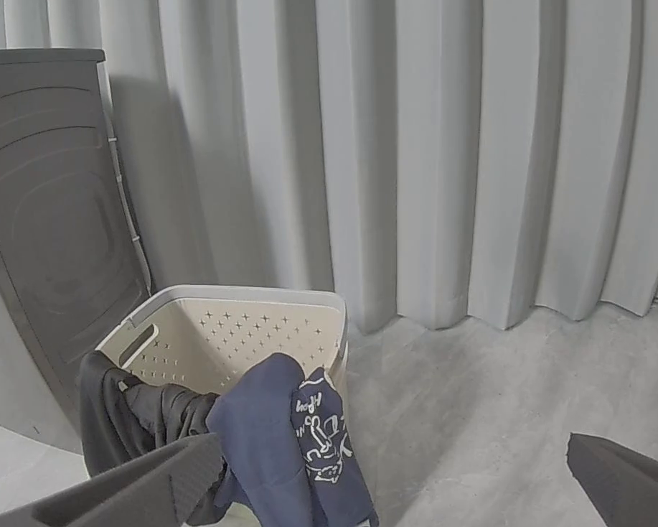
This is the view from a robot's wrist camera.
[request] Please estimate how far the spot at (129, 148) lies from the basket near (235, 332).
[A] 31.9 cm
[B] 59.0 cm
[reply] [B]
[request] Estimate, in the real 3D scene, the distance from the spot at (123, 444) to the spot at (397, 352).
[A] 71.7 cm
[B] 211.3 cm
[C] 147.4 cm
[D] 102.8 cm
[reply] [A]
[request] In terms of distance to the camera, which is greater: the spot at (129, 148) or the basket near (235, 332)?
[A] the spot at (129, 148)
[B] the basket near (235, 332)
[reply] [A]
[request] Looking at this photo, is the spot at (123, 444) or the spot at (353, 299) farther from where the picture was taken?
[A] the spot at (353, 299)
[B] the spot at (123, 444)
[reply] [A]
